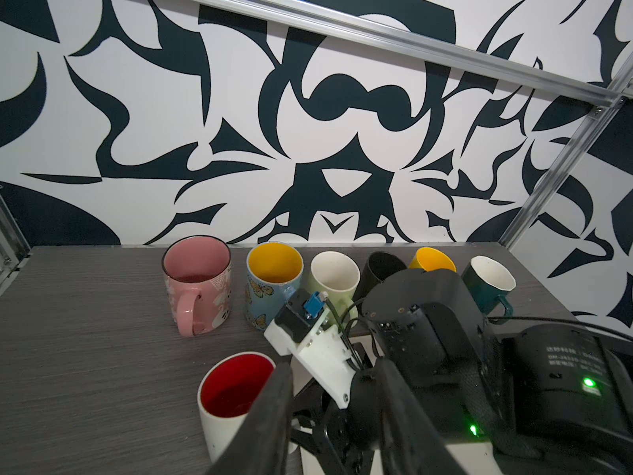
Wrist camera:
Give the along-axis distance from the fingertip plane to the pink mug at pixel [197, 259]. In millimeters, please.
About 282 mm.

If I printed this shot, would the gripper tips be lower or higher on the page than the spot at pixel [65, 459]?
Higher.

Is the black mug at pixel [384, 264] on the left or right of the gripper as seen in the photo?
Right.

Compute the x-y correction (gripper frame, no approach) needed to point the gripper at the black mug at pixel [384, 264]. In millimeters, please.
107 mm right / 205 mm down.

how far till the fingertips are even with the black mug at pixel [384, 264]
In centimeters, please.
About 37.0 cm.

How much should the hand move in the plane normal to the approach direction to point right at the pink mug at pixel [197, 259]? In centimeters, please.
20.2 cm left / 13.6 cm down.

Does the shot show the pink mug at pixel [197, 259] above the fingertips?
Yes.

